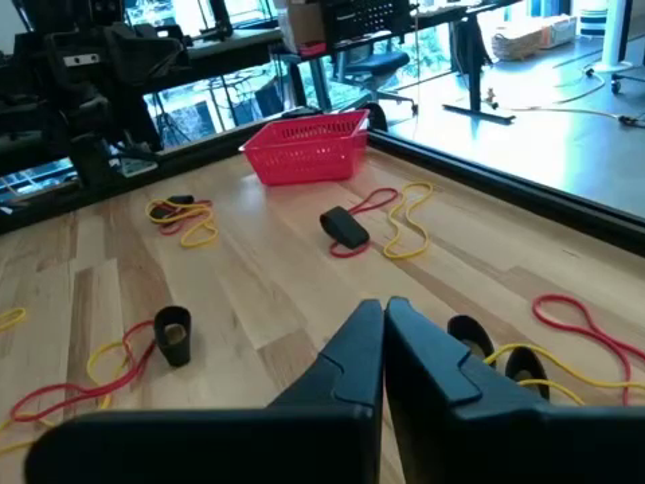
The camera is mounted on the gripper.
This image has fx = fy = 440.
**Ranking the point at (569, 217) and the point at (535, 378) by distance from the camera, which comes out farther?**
the point at (569, 217)

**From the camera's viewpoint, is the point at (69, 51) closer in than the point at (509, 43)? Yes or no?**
yes

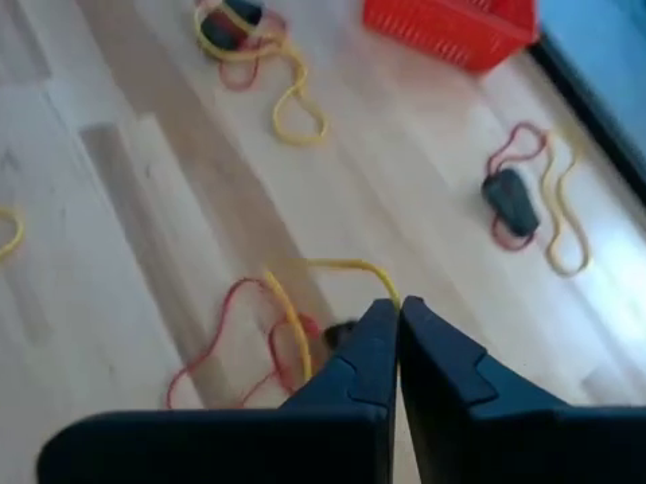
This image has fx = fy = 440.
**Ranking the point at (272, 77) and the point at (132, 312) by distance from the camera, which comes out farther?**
the point at (272, 77)

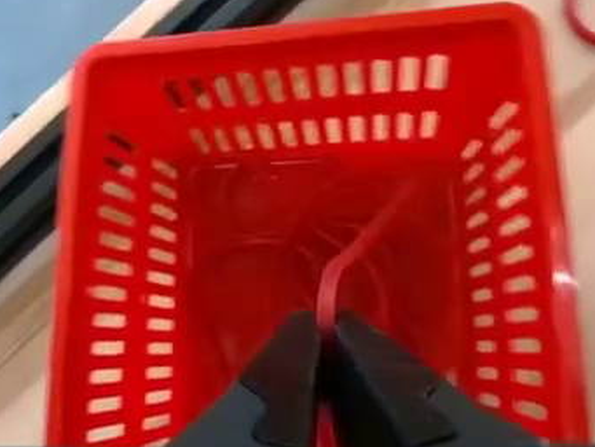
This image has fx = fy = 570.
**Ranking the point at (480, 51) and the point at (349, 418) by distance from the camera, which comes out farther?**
the point at (480, 51)

